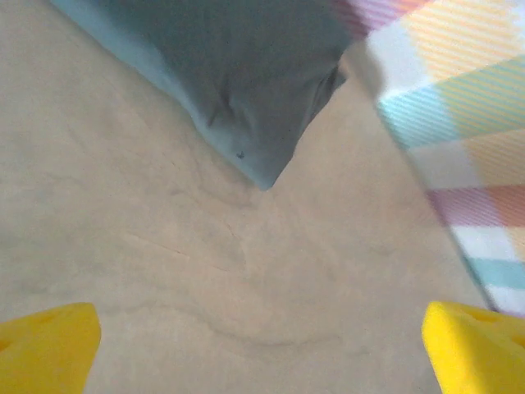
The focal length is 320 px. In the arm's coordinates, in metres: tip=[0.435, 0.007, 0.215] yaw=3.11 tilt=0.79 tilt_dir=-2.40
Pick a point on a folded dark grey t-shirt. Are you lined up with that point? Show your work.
Folded dark grey t-shirt: pixel (238, 74)
Spot straight below the gripper: (113, 258)
Gap right in the image ≈ 0.085 m
Gap up in the image ≈ 0.151 m
Image right, in the arm's axes = (cos(yaw), sin(yaw)) = (cos(3.11), sin(3.11)) = (-1.000, 0.032)
Image up, in the arm's axes = (-sin(yaw), cos(yaw)) = (-0.032, -1.000)
Move = gap right × image right + gap up × image up = 0.085 × (-1.000, 0.032) + 0.151 × (-0.032, -1.000) = (-0.090, -0.148) m
Target = tip + move = (0.435, 0.007) + (-0.090, -0.148) = (0.345, -0.141) m
Distance to move = √((-0.090)² + (-0.148)²) = 0.173 m
Lined up (within 0.02 m)? 0.173 ≥ 0.02, so no
